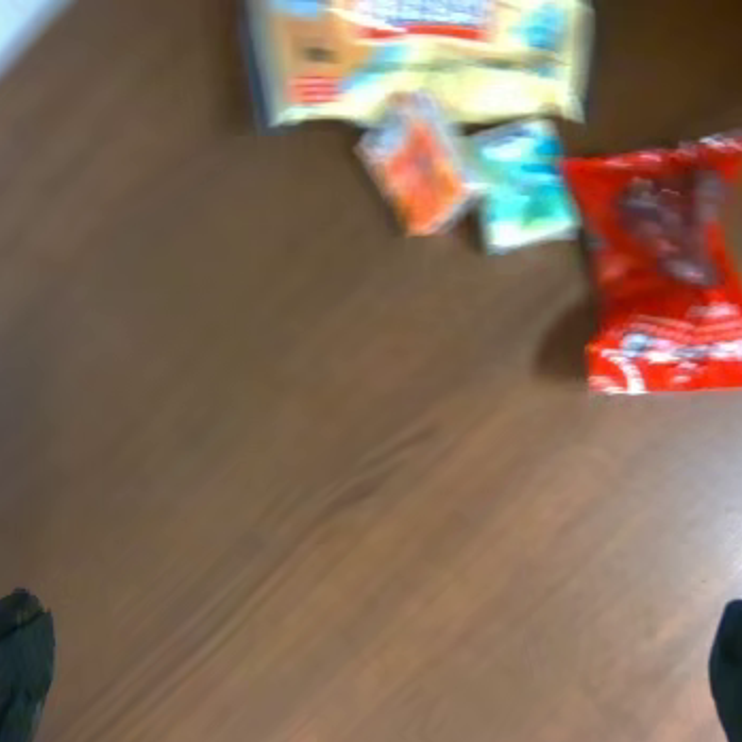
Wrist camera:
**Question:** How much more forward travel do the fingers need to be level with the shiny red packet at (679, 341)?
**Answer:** Approximately 313 millimeters.

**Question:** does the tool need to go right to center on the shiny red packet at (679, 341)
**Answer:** Yep.

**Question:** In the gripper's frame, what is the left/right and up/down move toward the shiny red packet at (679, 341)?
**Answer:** 177 millimeters right; 78 millimeters down.

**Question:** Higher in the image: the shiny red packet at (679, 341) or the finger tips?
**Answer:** The shiny red packet at (679, 341).

